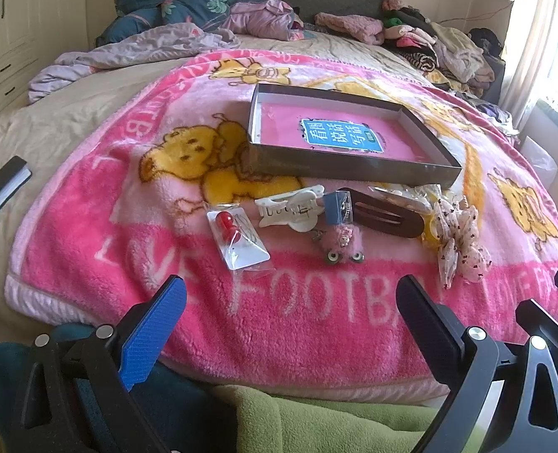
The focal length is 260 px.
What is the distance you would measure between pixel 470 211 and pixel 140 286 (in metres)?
0.36

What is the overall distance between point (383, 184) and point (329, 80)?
1.382 feet

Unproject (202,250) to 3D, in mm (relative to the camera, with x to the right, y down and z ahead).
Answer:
(-69, 22, 228)

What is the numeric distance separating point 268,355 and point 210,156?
0.772 ft

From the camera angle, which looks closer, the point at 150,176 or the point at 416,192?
the point at 150,176

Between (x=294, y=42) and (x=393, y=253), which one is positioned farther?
(x=294, y=42)

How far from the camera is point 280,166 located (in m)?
0.29

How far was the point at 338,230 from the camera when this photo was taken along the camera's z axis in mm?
228

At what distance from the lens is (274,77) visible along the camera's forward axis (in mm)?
549

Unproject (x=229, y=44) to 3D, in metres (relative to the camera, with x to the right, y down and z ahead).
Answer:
(-0.212, -0.732, 0.847)

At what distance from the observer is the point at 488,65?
115.9 centimetres

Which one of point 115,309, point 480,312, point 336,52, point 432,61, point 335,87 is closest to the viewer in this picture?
point 115,309

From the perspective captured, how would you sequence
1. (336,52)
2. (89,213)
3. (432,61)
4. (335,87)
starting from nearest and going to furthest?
(89,213)
(335,87)
(336,52)
(432,61)

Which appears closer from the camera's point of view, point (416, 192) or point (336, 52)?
point (416, 192)

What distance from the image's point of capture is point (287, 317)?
0.685 ft

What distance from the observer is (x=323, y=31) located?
4.697 feet

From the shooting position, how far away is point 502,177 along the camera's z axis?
0.40 m

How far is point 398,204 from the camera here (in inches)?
10.33

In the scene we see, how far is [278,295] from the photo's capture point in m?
0.22

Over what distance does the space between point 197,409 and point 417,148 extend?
0.48m

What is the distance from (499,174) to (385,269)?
436 mm

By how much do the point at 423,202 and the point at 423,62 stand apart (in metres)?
1.66

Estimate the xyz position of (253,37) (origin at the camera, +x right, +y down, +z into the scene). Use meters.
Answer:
(-0.143, -0.954, 1.050)
